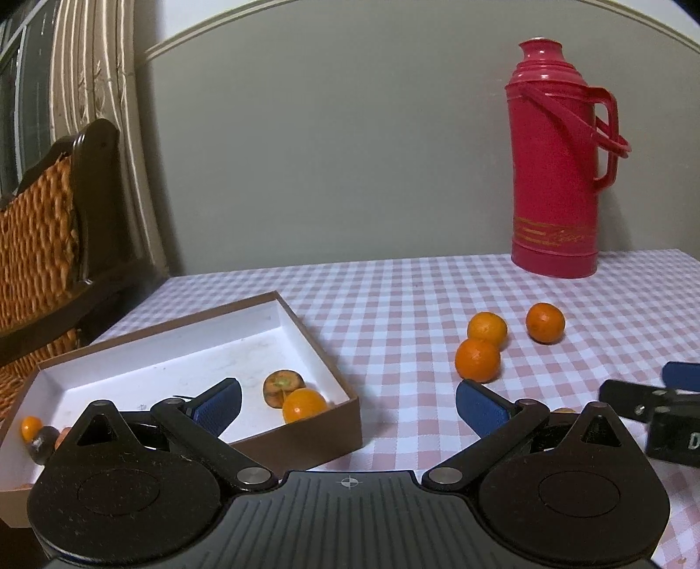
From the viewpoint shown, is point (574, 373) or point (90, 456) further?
point (574, 373)

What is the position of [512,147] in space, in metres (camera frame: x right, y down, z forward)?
(0.249, -0.236, 0.414)

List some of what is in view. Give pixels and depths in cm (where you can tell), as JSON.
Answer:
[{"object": "brown box", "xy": [245, 438]}, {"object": "wicker chair", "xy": [48, 245]}, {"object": "brownish fruit", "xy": [282, 386], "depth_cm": 24.6}, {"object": "red thermos", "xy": [560, 175], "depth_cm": 35.8}]

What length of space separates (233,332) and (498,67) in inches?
23.49

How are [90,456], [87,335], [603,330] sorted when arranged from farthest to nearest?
[87,335] > [603,330] > [90,456]

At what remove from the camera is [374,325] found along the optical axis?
365 millimetres

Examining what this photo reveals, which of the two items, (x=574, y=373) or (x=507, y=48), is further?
(x=507, y=48)

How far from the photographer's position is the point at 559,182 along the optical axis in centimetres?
36.3

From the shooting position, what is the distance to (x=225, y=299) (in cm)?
49.4

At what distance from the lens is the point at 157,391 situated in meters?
0.278

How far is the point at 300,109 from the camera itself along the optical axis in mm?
514

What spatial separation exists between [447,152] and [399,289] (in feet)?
0.872

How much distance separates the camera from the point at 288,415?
0.693 feet

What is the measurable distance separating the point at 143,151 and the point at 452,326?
0.737 m

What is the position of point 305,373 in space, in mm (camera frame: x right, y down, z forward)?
(-40, 65, 295)

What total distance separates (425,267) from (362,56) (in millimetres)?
392

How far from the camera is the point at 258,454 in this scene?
6.86 inches

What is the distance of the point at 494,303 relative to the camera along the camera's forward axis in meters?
0.373
